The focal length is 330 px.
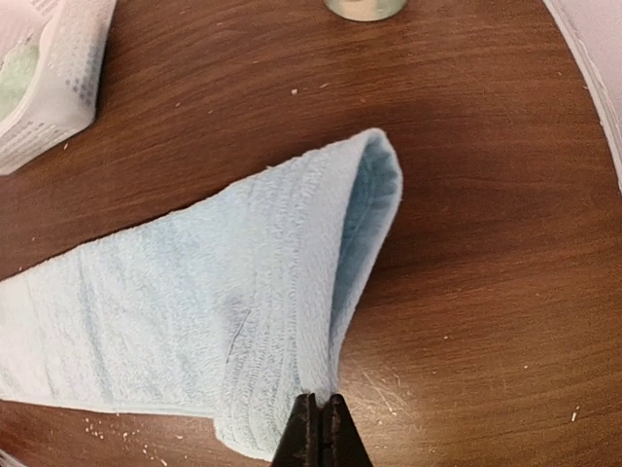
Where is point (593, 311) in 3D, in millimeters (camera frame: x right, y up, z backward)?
(204, -59, -178)

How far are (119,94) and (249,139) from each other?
6.70 inches

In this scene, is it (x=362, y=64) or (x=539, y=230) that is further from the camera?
(x=362, y=64)

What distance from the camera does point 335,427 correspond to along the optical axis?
0.071 metres

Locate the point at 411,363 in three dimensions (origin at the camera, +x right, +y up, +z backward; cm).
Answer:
(6.3, -8.7, -20.1)

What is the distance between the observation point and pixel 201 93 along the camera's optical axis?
10.01 inches

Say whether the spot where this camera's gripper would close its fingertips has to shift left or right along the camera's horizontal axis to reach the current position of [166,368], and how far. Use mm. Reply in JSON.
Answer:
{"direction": "left", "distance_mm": 119}

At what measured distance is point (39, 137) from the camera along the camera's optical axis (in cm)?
24.1

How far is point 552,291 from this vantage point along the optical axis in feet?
0.613

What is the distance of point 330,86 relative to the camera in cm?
23.3

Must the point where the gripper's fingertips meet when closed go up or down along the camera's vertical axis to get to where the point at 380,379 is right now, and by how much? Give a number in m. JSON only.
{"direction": "down", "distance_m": 0.045}

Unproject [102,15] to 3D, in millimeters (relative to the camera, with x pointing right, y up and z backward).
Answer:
(-244, 248, -265)

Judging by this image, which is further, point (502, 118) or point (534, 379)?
point (502, 118)

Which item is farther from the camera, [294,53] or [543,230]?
[294,53]

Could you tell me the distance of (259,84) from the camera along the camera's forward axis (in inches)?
9.63

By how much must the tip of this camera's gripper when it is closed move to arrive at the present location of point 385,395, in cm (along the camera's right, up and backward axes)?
(4.5, -5.6, -10.9)

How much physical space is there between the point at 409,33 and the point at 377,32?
26 mm

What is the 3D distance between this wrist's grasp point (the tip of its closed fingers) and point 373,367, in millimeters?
124

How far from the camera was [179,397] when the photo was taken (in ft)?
0.725

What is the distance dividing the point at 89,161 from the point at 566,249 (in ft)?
1.387

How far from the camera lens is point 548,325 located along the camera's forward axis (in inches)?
7.27

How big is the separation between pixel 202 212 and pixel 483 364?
0.742 ft

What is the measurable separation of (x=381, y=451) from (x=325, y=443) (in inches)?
6.78

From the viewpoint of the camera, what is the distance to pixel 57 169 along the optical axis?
28.3 cm

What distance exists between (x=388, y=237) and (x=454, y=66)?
0.144m
